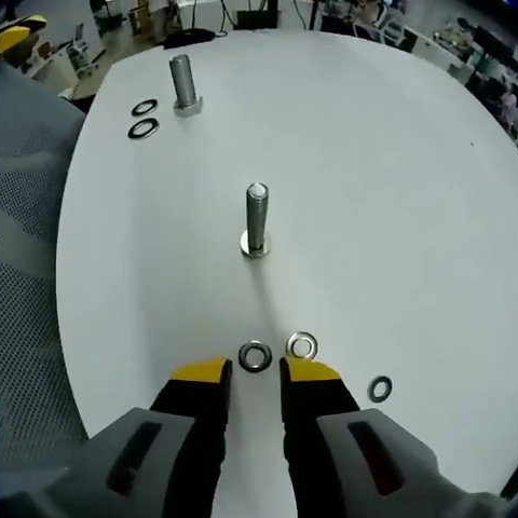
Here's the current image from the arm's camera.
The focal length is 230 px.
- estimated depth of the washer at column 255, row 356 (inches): 5.1
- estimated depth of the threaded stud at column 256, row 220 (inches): 4.3
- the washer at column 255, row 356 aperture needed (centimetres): 2.1
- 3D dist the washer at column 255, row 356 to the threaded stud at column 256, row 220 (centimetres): 8.0
